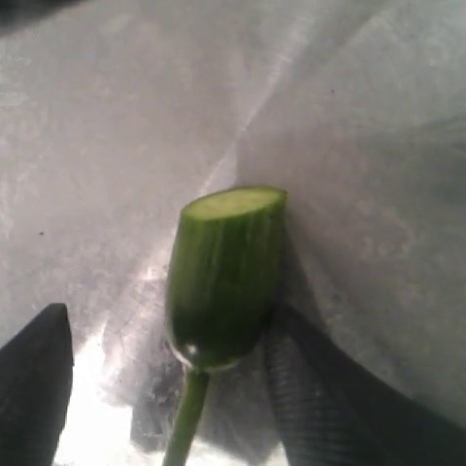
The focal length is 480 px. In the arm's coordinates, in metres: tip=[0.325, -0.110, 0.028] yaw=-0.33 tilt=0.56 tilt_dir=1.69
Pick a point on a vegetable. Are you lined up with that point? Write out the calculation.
Vegetable: pixel (226, 254)
Where the gripper would land: (170, 338)
Error right in the image ≈ 0.016 m
Error up in the image ≈ 0.020 m
Image right, in the arm's axes = (cos(yaw), sin(yaw)) = (cos(-0.33), sin(-0.33)) = (0.946, -0.324)
Image up, in the arm's axes = (-sin(yaw), cos(yaw)) = (0.324, 0.946)
Move = error right · image right + error up · image up = 0.016 · (0.946, -0.324) + 0.020 · (0.324, 0.946) = (0.022, 0.014) m
New position = tip + move = (0.325, -0.110) + (0.022, 0.014) = (0.347, -0.096) m
Length of the move = √(0.022² + 0.014²) = 0.026 m
Lined up (within 0.02 m)? 0.026 ≥ 0.02, so no
